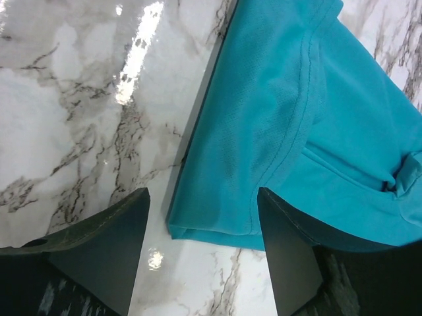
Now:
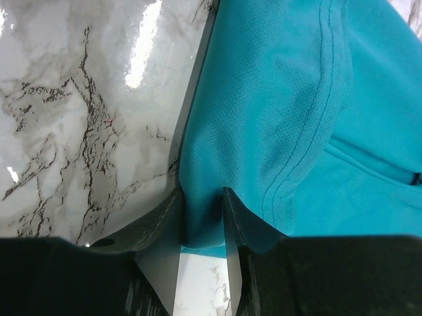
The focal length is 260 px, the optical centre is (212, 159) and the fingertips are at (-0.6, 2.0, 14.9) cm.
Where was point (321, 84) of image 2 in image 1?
[299, 100]
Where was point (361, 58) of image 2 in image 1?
[334, 80]
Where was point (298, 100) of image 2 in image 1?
[281, 111]
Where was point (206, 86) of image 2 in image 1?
[214, 95]
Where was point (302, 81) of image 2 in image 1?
[285, 97]
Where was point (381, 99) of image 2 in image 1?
[351, 116]
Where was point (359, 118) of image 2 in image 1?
[332, 131]
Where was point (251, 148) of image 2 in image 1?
[245, 147]
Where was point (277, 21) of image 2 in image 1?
[270, 47]
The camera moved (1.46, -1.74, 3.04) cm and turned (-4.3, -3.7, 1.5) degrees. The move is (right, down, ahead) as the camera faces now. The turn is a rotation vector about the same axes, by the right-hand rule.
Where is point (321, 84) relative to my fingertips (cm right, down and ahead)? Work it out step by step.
In image 1: (299, 100)
Lens distortion: small
Without the rotation = (299, 100) rotated by (4.3, 3.7, -1.5) degrees = (318, 75)
Shift in y = 75 − 84 = -9 px, too small to triangulate
Depth by eye ≈ 13.9 cm
Right of the camera = (x − centre x) × depth ÷ focal length = (321 − 212) × 13.9 ÷ 260 = 5.8 cm
Down from the camera = (y − centre y) × depth ÷ focal length = (84 − 159) × 13.9 ÷ 260 = -4.0 cm
Offset = (right, down, depth) − fingertips = (5.8, -4.0, 13.9) − (-0.6, 2.0, 14.9) = (6.4, -6.0, -1.0) cm
Would closing now pinch that exact spot? no
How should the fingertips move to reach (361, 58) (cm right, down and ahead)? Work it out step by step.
In image 1: (334, 80)
Lens distortion: small
Without the rotation = (334, 80) rotated by (4.3, 3.7, -1.5) degrees = (356, 51)
Shift in y = 51 − 58 = -7 px, too small to triangulate
Depth by eye ≈ 18.8 cm
Right of the camera ≈ 10.9 cm
Down from the camera ≈ -7.4 cm
Offset = (right, down, depth) − fingertips = (10.9, -7.4, 18.8) − (-0.6, 2.0, 14.9) = (11.5, -9.4, 3.9) cm
Would closing now pinch that exact spot? no
